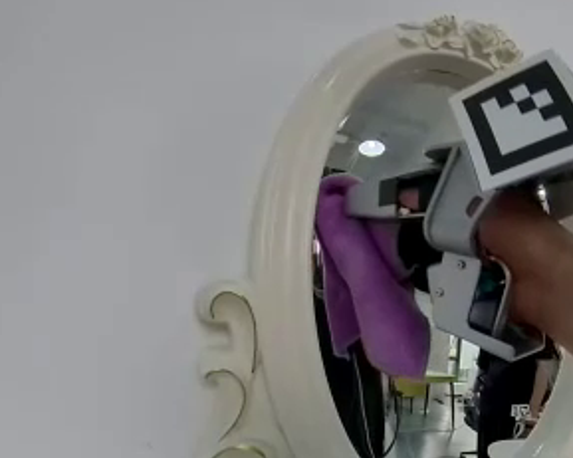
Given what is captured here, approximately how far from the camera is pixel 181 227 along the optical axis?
0.799 ft

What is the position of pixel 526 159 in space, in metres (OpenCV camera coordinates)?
(0.110, -0.040, 0.124)

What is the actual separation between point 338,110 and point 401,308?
19.4 centimetres

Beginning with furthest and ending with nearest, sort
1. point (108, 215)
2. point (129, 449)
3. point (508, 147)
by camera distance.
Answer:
point (108, 215) > point (129, 449) > point (508, 147)

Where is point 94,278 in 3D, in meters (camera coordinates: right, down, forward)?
(-0.159, 0.032, 0.226)

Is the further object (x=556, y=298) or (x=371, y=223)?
(x=371, y=223)

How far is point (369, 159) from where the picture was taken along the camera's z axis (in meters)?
0.321

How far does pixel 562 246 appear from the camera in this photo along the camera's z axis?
0.135 m

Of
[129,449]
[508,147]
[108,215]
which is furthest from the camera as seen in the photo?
[108,215]

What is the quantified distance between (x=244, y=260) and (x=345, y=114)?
17.6 cm

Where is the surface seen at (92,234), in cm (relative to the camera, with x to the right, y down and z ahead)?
(-16.4, -0.4, 23.8)

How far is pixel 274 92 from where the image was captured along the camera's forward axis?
0.975ft

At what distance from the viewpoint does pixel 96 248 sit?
0.234 meters

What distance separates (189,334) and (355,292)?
139mm

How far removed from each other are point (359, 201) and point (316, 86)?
0.434 ft

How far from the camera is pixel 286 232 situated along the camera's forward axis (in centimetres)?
24.6

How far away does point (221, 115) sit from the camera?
283 millimetres

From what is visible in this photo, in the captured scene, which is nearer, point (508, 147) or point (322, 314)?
point (508, 147)

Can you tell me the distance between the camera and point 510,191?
0.153 m

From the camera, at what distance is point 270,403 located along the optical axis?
20.6 centimetres

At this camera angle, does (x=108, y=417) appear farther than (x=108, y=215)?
No

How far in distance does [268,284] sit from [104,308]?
0.136 meters

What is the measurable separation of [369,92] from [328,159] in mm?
114
